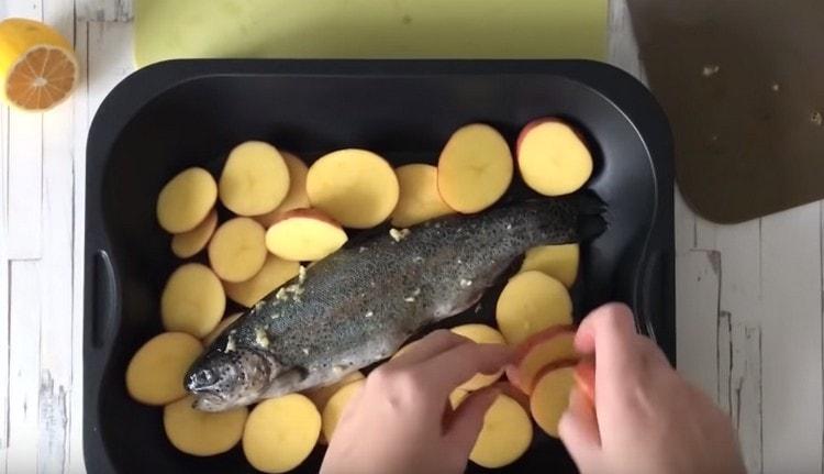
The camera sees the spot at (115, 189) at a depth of 39.1in.
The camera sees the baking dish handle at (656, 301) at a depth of 38.8in.
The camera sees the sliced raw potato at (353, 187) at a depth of 40.8in.
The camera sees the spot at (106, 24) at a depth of 41.6in.
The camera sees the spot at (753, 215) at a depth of 41.6in.
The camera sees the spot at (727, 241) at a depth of 41.7in.
